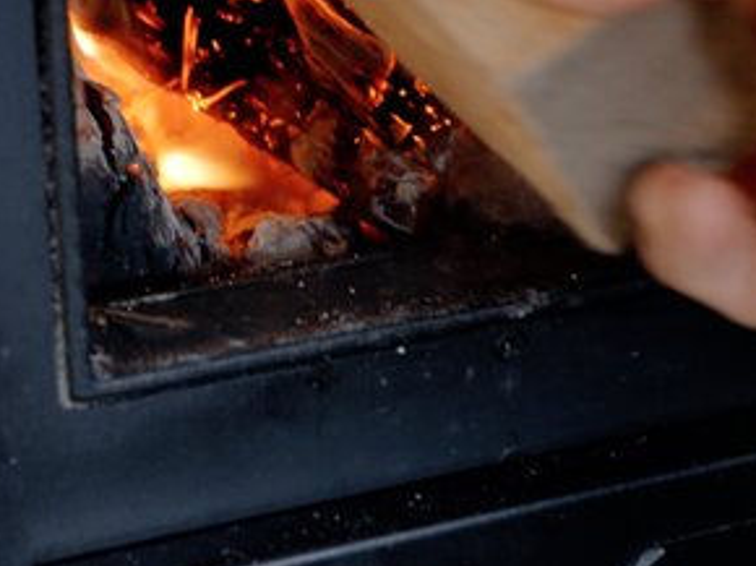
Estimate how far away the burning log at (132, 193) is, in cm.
114.3
